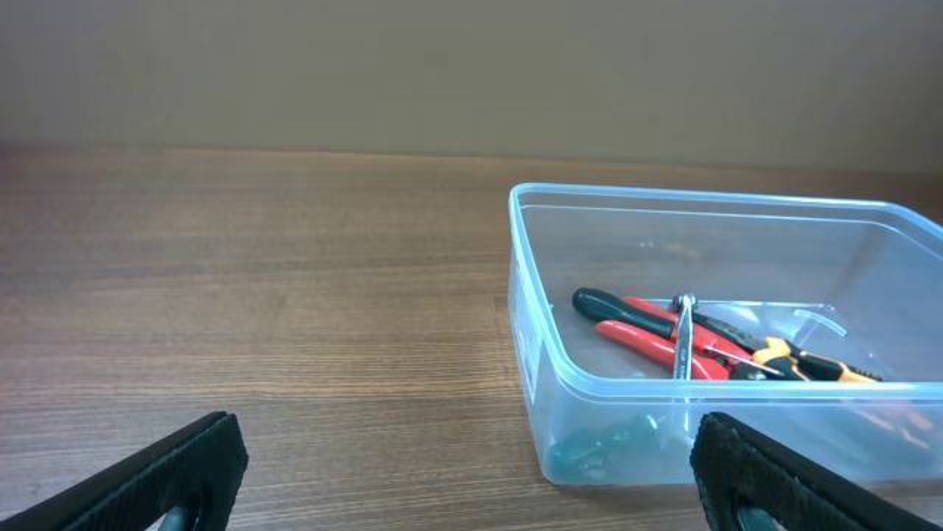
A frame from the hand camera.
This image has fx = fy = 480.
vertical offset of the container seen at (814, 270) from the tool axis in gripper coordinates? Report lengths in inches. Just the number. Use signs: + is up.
-4

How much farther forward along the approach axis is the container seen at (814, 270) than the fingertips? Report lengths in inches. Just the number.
11

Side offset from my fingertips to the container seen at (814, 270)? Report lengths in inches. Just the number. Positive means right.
+11

